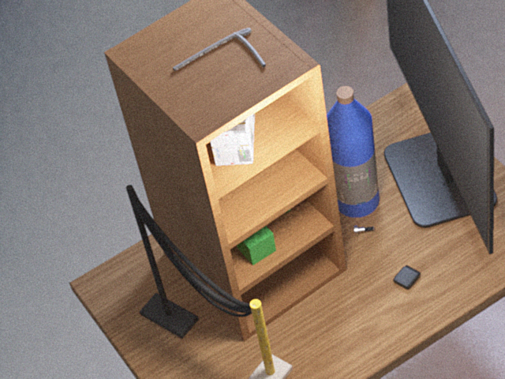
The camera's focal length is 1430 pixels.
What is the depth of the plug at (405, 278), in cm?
286.0
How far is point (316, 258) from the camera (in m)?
2.698
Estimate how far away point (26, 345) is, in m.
3.508
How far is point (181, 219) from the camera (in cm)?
251.5
